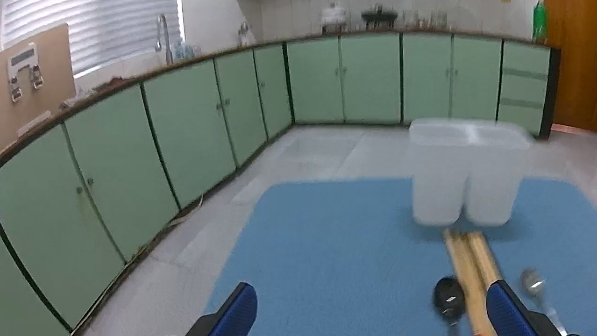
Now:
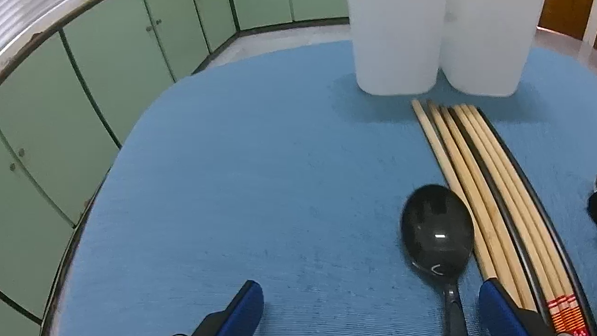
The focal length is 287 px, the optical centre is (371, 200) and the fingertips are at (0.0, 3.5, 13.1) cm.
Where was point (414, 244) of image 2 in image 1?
[437, 302]
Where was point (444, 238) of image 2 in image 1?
[453, 299]
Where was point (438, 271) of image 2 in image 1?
[448, 313]
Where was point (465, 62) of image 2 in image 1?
[477, 205]
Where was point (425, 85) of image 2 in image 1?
[453, 218]
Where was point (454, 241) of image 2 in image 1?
[456, 302]
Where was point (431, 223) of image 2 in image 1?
[447, 292]
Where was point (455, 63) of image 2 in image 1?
[471, 204]
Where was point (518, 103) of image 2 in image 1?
[510, 227]
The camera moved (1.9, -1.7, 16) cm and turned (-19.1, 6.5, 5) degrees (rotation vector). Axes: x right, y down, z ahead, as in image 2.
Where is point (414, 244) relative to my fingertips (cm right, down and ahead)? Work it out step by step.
Same point in image 1: (437, 302)
Lens distortion: too large to triangulate
Depth ≈ 13.1 cm
Right of the camera = (x - centre x) * depth / focal length = (414 - 371) * 13.1 / 287 = 2.0 cm
Down from the camera = (y - centre y) * depth / focal length = (244 - 200) * 13.1 / 287 = 2.0 cm
Offset = (right, down, depth) - fingertips = (2.0, 2.0, 13.1) - (0.0, 3.5, 13.1) = (2.0, -1.5, 0.0) cm
Is that point where the fingertips would close? maybe
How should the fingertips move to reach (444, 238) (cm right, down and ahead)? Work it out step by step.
Same point in image 1: (453, 299)
Lens distortion: too large to triangulate
Depth ≈ 12.9 cm
Right of the camera = (x - centre x) * depth / focal length = (444 - 371) * 12.9 / 287 = 3.3 cm
Down from the camera = (y - centre y) * depth / focal length = (238 - 200) * 12.9 / 287 = 1.7 cm
Offset = (right, down, depth) - fingertips = (3.3, 1.7, 12.9) - (0.0, 3.5, 13.1) = (3.3, -1.8, -0.2) cm
Is that point where the fingertips would close? maybe
